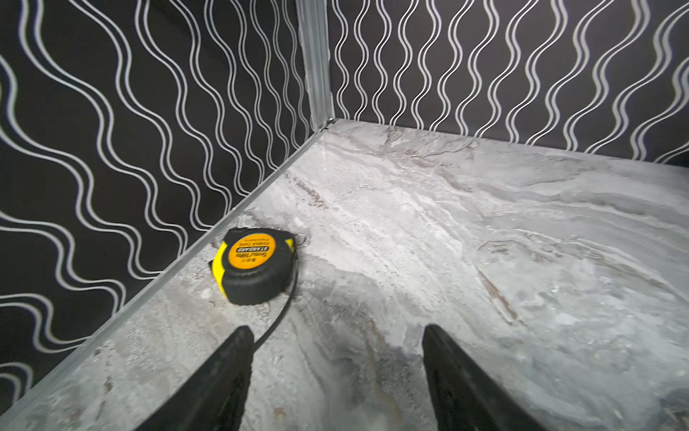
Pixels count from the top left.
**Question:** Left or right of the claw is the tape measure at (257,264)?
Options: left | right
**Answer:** left

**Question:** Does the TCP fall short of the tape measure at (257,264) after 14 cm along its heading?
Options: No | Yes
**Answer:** No

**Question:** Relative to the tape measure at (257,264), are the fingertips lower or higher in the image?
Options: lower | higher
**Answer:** lower

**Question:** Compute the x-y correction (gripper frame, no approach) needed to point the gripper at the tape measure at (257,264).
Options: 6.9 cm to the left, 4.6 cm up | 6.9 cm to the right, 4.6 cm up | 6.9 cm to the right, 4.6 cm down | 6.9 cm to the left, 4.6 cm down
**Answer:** 6.9 cm to the left, 4.6 cm down

